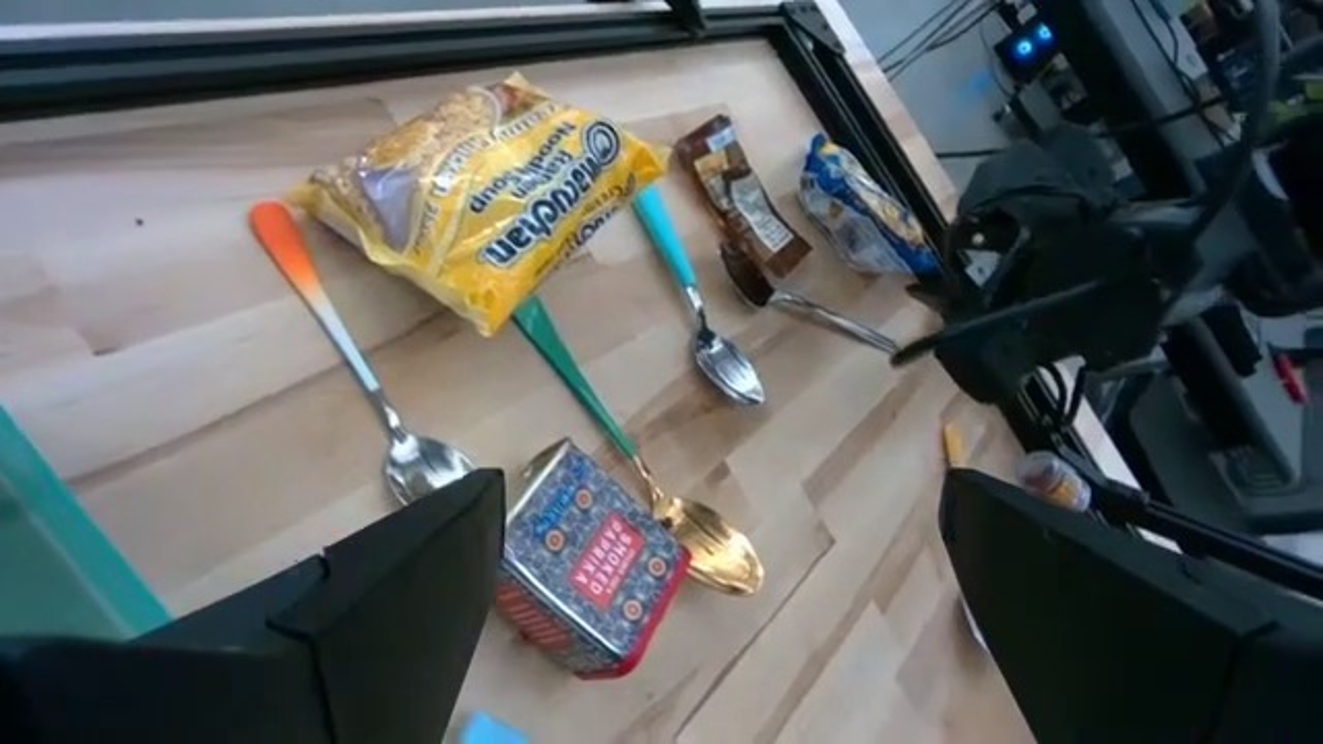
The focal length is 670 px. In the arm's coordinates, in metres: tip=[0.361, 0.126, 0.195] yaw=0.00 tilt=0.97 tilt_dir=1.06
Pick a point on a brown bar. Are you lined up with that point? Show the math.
Brown bar: at (734, 197)
Spot straight below the gripper: (393, 618)
Gap right in the image ≈ 0.177 m
Gap up in the image ≈ 0.288 m
Image right, in the arm's axes = (cos(yaw), sin(yaw)) = (cos(0.00), sin(0.00)) = (1.000, 0.000)
Image up, in the arm's axes = (-sin(yaw), cos(yaw)) = (0.000, 1.000)
Move = gap right × image right + gap up × image up = 0.177 × (1.000, 0.000) + 0.288 × (0.000, 1.000) = (0.177, 0.288) m
Target = tip + move = (0.361, 0.126) + (0.177, 0.288) = (0.538, 0.414) m
Length of the move = √(0.177² + 0.288²) = 0.338 m
Lined up (within 0.02 m)? 0.338 ≥ 0.02, so no
